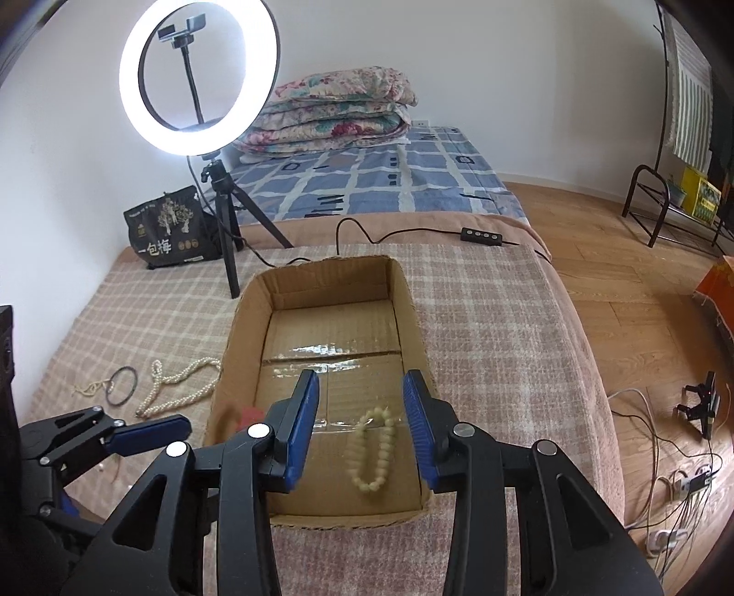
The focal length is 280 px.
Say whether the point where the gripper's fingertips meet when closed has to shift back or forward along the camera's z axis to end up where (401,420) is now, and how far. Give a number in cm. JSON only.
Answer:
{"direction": "forward", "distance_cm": 10.3}

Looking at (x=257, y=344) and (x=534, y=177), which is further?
(x=534, y=177)

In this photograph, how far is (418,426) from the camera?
0.09 m

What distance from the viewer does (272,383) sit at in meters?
0.28

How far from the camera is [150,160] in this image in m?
0.60

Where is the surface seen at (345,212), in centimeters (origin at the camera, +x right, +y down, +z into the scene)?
(-3.4, -19.1, 56.4)

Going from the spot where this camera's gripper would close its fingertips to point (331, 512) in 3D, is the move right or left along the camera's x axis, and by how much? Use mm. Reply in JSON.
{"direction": "left", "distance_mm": 26}

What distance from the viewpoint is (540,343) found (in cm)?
26.9

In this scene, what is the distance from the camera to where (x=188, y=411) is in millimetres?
260

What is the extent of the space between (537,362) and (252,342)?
1.006ft

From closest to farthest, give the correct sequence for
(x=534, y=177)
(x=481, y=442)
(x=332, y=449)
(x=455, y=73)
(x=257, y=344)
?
(x=481, y=442) → (x=332, y=449) → (x=257, y=344) → (x=455, y=73) → (x=534, y=177)

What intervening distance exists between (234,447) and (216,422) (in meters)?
0.16

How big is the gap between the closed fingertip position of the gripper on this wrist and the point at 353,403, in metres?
0.14

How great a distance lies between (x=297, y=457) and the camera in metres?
0.07

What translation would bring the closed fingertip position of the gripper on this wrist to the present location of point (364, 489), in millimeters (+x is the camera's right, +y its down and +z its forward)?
(1, 112, 62)

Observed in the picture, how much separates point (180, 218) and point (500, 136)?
4.957 ft

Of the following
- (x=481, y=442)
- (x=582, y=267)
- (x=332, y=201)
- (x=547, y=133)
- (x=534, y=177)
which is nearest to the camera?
(x=481, y=442)

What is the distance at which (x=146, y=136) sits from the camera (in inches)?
10.34

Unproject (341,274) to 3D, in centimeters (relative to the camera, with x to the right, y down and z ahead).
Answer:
(-2.3, -3.4, 32.4)

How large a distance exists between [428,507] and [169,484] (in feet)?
0.47

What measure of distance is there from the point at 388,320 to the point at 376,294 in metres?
0.04

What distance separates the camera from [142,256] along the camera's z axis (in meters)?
0.47

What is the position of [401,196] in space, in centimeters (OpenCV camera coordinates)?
(8.7, -23.8, 58.9)

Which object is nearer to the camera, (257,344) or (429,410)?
(429,410)

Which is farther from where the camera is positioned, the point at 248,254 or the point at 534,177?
the point at 534,177

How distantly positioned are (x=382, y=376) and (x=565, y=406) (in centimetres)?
19.2

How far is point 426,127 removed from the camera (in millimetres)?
1186
